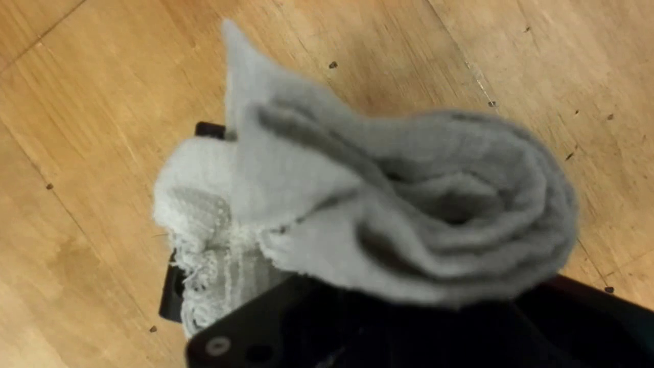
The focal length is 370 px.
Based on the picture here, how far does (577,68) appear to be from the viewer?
0.257m

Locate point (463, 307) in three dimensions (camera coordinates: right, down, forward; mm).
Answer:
(34, 30, 93)

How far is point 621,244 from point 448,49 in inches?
7.35

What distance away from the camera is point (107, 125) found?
280 mm

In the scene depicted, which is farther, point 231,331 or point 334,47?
point 334,47

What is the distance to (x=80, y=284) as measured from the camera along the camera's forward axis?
0.295m

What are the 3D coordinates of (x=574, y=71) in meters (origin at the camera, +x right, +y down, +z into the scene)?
(0.168, -0.079, 0.257)

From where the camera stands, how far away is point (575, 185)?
0.265 m

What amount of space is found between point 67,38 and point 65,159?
89 millimetres

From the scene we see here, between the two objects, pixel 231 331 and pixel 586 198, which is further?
pixel 586 198

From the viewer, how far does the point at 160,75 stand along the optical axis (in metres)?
0.274

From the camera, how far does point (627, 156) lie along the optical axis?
0.261m

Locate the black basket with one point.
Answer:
(170,297)

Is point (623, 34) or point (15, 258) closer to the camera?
point (623, 34)

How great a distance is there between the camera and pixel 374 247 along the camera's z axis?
92 mm

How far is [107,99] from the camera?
0.913 ft

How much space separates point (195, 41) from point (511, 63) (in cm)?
22.3

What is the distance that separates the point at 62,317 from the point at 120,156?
5.48 inches
